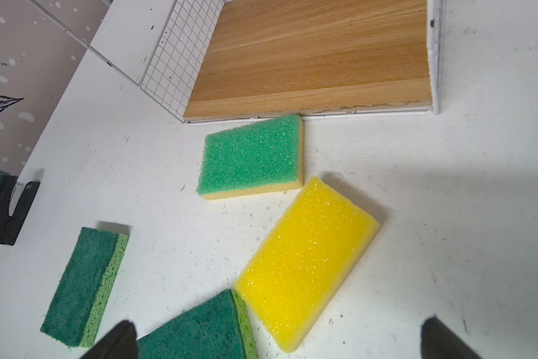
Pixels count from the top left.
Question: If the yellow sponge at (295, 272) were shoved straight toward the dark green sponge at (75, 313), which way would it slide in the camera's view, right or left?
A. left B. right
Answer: A. left

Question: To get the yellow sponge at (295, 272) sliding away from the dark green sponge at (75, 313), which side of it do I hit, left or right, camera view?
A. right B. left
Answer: B. left

